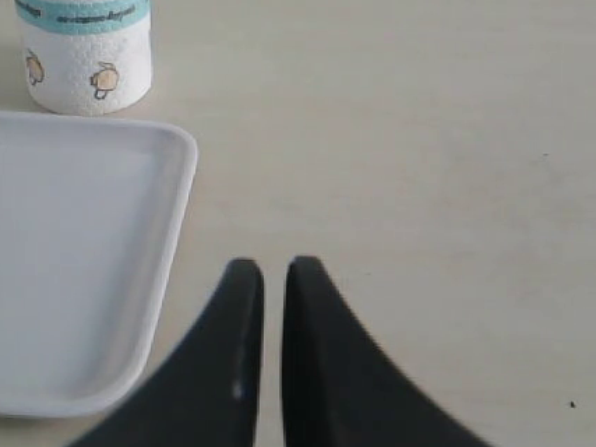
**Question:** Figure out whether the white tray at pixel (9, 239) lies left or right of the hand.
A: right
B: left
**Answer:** B

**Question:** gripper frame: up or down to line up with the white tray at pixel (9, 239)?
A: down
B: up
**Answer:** A

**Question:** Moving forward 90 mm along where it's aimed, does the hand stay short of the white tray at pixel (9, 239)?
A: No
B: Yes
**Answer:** B

